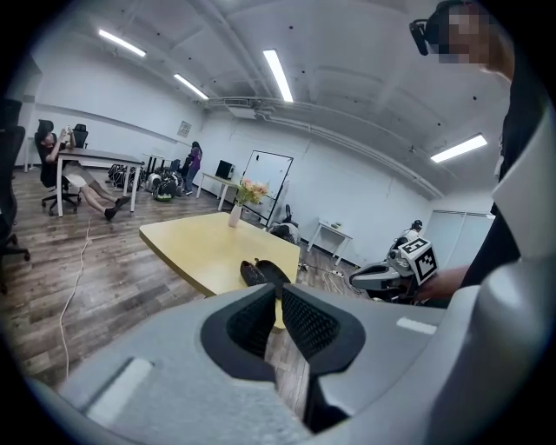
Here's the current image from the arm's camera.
Input: what is distance of point (349, 235) to the camera
Output: 3.26 m
Input: I'd like the distance from the camera to point (384, 248).
Output: 2.99 m
Input: Guess how far point (360, 199) is from the lens.
Output: 3.11 m
Input: I want to know how far point (340, 187) is from the camera.
Output: 3.24 m
Input: What's nearer the camera in this picture, point (340, 125) or point (297, 230)?
Output: Point (297, 230)
Input: What's the camera's distance to point (363, 162)?
Output: 3.02 m
Input: distance point (340, 187) and point (349, 235)
Output: 1.30 m
